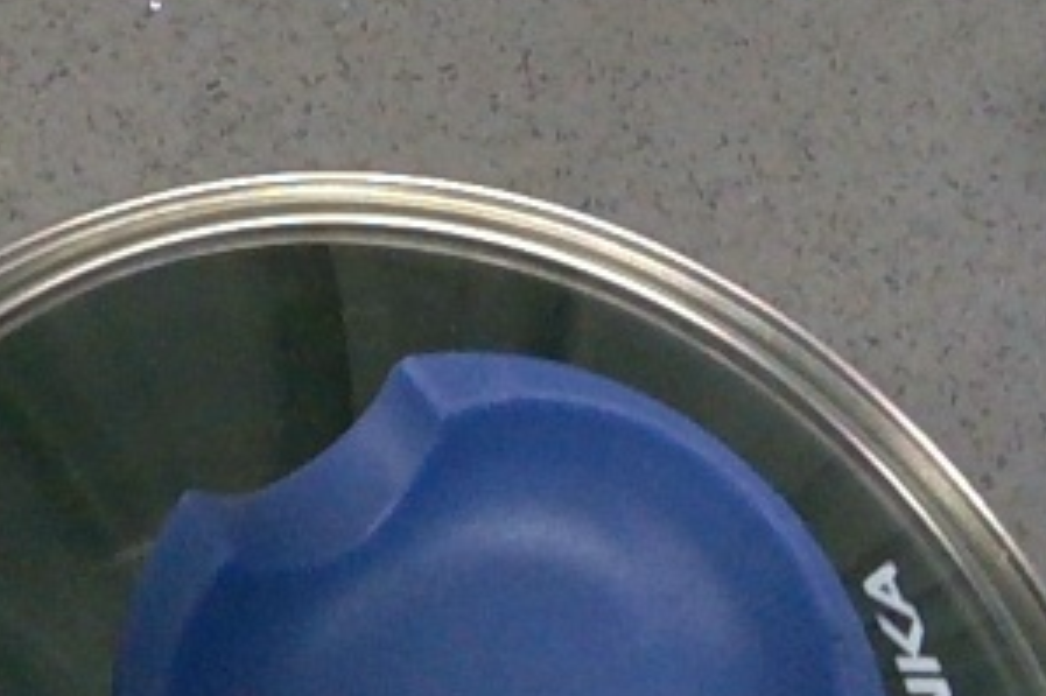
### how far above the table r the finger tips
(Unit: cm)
14.9 cm

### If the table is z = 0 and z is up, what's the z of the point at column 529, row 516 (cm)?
13.4 cm

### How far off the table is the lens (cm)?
23.7 cm

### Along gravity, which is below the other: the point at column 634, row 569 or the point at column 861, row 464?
the point at column 861, row 464

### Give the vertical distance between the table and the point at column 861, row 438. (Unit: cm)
9.6 cm

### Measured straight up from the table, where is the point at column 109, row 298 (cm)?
8.7 cm

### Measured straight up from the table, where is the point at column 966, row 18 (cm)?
0.0 cm

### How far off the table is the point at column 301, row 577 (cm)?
13.3 cm

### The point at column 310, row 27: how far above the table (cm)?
0.0 cm

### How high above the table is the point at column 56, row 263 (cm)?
9.1 cm

